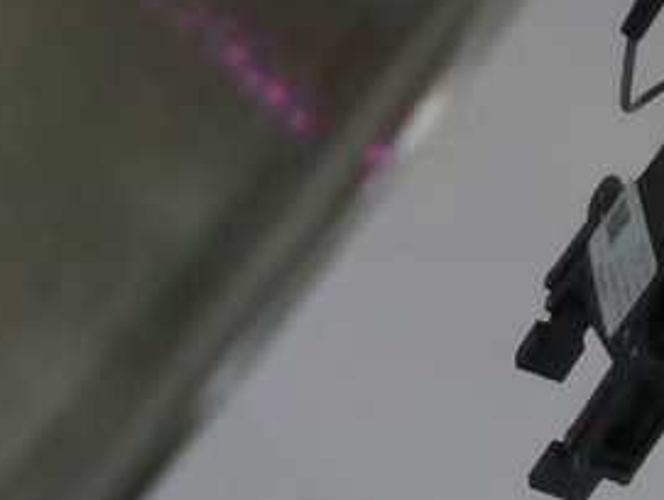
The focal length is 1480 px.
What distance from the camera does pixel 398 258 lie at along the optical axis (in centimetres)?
61.2

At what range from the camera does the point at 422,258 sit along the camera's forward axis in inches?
24.20

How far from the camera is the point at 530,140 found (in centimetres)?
65.4

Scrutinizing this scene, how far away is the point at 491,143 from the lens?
2.124ft

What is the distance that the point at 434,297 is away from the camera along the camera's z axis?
610 millimetres

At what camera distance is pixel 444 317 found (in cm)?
60.8
